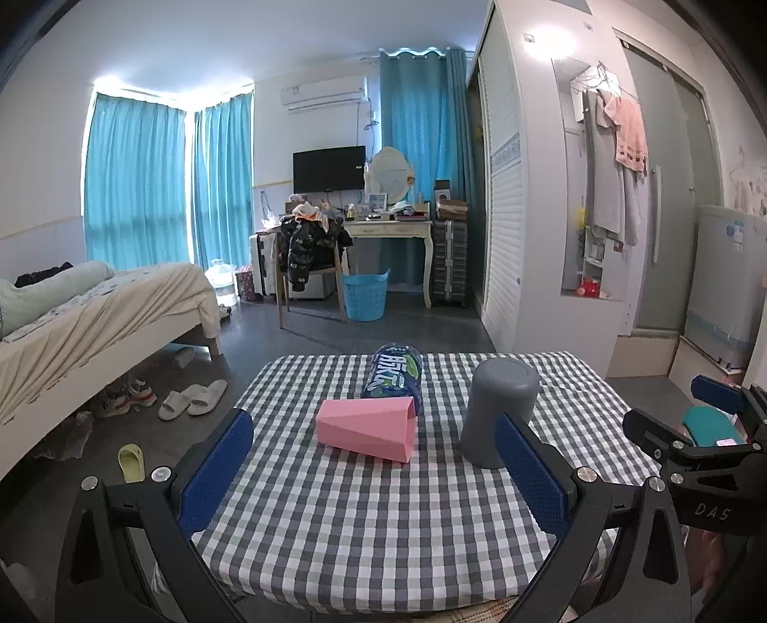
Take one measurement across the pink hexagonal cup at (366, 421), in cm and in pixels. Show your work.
Real size ≈ 5.8 cm
Edge pixels: (366, 398), (366, 455)
Size in pixels = 455 - 398 = 57 px
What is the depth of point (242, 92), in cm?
240.4
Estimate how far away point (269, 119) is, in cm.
243.4
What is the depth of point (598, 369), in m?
1.204
